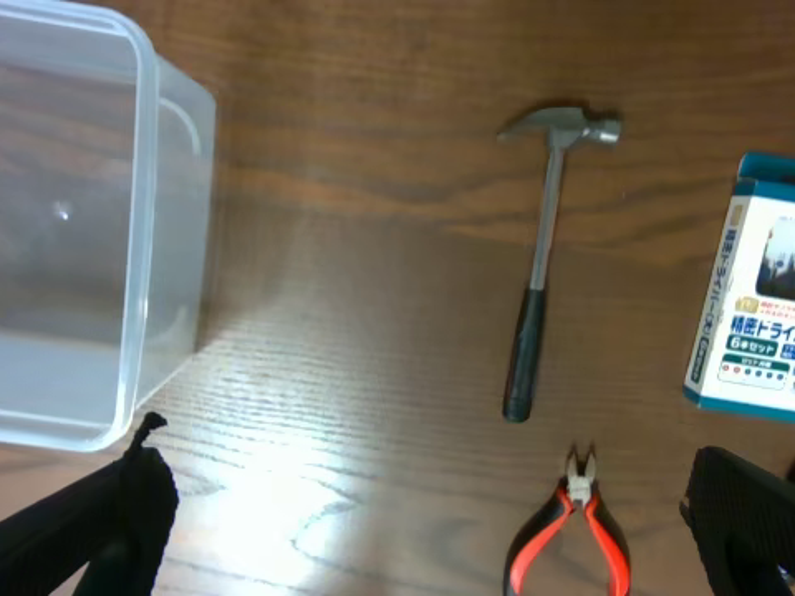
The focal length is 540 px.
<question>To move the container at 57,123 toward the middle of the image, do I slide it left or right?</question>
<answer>right</answer>
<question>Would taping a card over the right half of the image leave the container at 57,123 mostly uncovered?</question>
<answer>yes</answer>
